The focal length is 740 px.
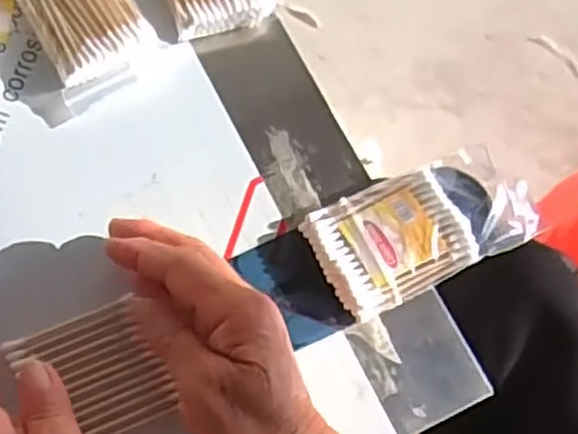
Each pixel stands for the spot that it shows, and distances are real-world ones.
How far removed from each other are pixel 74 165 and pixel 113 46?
69 millimetres

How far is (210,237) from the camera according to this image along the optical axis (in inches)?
15.70

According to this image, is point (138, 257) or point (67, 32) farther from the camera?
point (67, 32)

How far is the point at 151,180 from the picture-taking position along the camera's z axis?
40.5 cm

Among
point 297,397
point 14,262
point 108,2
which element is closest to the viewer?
point 297,397

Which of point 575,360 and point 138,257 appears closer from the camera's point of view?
point 138,257

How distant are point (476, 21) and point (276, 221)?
738 mm

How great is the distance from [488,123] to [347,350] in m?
0.705

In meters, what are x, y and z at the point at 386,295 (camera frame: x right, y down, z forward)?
(0.051, 0.041, 0.395)

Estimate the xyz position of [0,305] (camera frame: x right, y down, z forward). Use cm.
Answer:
(-14.9, 4.5, 36.5)

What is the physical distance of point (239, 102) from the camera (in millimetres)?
431

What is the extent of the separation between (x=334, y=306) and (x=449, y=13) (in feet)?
2.454

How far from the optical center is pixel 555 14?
1.102 metres

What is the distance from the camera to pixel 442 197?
409mm

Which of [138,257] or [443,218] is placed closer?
[138,257]

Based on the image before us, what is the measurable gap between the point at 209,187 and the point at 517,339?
0.190 meters

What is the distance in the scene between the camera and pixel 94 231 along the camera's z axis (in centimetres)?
38.9

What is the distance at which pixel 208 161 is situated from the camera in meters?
0.416

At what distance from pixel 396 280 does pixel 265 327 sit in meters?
0.108

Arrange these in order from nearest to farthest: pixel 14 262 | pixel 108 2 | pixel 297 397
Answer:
pixel 297 397, pixel 14 262, pixel 108 2

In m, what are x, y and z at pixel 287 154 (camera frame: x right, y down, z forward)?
(-0.001, -0.035, 0.424)

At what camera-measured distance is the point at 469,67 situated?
1.029 meters

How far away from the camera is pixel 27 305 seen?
0.368 m
